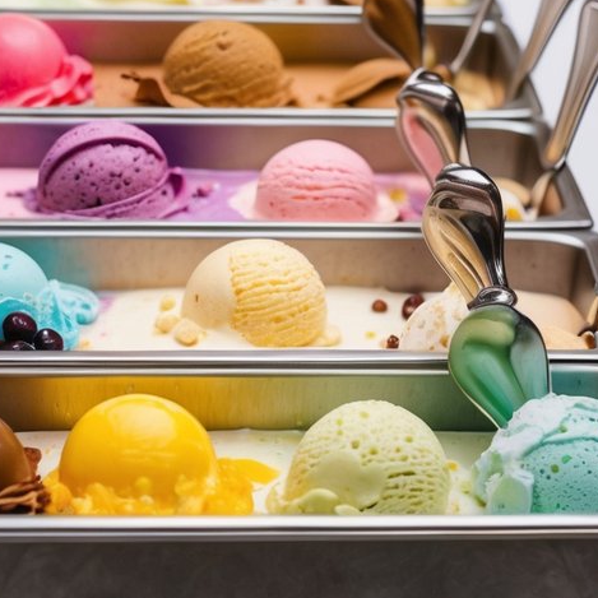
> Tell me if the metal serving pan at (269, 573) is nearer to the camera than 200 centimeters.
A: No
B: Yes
B
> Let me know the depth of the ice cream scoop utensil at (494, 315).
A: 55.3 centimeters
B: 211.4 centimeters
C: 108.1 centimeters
C
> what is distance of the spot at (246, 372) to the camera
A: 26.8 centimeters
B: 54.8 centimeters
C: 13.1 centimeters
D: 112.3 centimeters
D
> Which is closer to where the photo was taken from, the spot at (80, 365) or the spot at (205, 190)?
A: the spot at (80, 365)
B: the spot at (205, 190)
A
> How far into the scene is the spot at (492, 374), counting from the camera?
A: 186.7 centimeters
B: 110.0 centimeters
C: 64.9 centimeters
B
